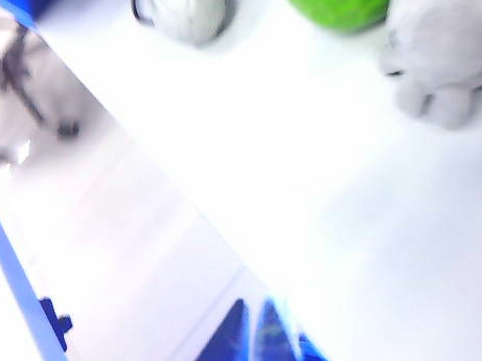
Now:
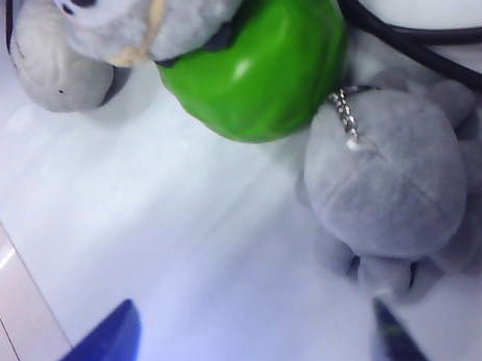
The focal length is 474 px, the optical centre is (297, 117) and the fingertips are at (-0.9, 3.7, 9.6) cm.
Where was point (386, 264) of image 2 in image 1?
[454, 89]
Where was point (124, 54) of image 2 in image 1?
out of view
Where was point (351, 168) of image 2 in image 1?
out of view
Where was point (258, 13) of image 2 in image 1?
out of view
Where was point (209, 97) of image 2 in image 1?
out of view
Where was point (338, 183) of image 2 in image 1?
[418, 9]
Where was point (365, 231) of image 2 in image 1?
[439, 43]
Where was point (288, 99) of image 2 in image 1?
out of view
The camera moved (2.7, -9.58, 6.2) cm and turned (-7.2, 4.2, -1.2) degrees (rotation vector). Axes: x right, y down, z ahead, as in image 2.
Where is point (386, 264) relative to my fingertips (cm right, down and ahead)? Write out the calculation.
In image 1: (454, 89)
Lens distortion: small
Without the rotation = (454, 89) rotated by (7.2, -4.2, 1.2) degrees = (419, 33)
Parallax in y = 33 - 264 = -231 px
Pixels from centre = 33 - 117 = -84 px
Depth = (focal length * move down - pixels from centre * move ahead) / parallax = (474 * (-9.58) - (-84) * 6.2) / (-231) = (-4540.92 - (-520.8)) / (-231) = -4020.12 / (-231) = 17.4 cm
Right of the camera = (x - centre x) * depth / focal length = (386 - 297) * 17.4 / 474 = 3.3 cm
Down from the camera = (y - centre y) * depth / focal length = (264 - 117) * 17.4 / 474 = 5.4 cm
Offset = (right, down, depth) - fingertips = (3.3, 5.4, 17.4) - (-0.9, 3.7, 9.6) = (4.2, 1.7, 7.8) cm
Between the fingers? no
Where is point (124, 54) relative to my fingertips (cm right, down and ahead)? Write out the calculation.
In image 1: out of view, so can't triangulate
Depth by eye ~ 15.2 cm
Right of the camera = (x - centre x) * depth / focal length = (124 - 297) * 15.2 / 474 = -5.5 cm
Down from the camera = (y - centre y) * depth / focal length = (54 - 117) * 15.2 / 474 = -2.0 cm
Offset = (right, down, depth) - fingertips = (-5.5, -2.0, 15.2) - (-0.9, 3.7, 9.6) = (-4.6, -5.7, 5.6) cm
Between the fingers? no
